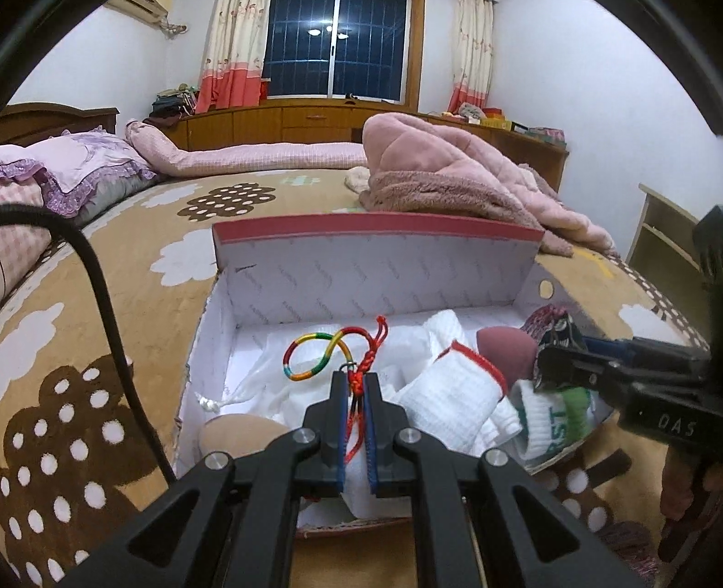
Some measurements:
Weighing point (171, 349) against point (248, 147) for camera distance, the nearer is point (171, 349).
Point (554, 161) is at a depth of 1.513 meters.
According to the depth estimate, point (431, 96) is 2.131 meters from the camera.
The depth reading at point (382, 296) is 0.230 meters.
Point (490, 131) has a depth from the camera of 1.818 meters.
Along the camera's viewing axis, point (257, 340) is 0.204 meters out.
